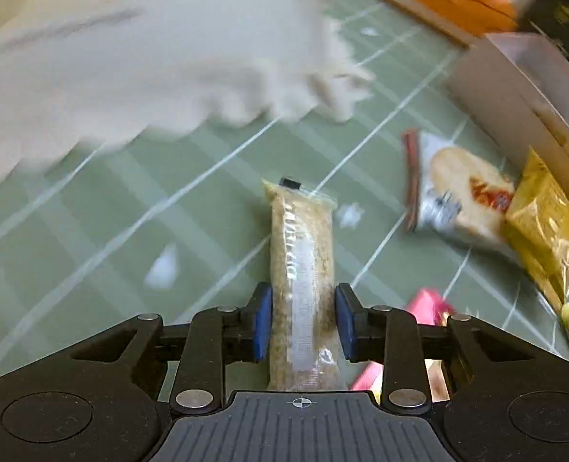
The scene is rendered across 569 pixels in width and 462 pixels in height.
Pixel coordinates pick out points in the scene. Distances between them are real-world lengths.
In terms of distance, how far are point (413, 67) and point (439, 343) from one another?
0.286m

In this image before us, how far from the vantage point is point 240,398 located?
0.064 metres

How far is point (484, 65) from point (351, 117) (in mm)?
142

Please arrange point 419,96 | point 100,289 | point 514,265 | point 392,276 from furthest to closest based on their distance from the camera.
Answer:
point 419,96 → point 514,265 → point 392,276 → point 100,289

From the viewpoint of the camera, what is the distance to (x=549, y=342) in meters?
0.196

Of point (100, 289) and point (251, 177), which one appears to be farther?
point (251, 177)

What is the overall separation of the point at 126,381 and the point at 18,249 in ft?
0.426

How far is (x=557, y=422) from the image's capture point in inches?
1.75

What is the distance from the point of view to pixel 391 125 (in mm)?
245

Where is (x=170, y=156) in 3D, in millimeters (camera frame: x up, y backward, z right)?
(41, -191, -64)

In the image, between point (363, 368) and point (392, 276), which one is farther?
point (392, 276)

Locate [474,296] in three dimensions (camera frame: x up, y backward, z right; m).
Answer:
(-0.042, -0.199, 0.116)

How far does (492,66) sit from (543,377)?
28.4 centimetres

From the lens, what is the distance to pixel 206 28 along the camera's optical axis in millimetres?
191

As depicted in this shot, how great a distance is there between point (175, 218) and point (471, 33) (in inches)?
14.89

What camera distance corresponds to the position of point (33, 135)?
6.54 inches

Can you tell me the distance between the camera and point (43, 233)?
15.2 cm

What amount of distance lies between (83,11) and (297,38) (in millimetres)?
140

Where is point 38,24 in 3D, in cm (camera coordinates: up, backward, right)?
(11.2, -14.2, -14.0)

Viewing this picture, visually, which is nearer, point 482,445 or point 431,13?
point 482,445

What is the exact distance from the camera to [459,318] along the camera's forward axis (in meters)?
0.091

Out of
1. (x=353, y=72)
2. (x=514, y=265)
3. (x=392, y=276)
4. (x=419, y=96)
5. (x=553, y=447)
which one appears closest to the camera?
(x=553, y=447)

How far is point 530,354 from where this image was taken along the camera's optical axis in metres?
0.067
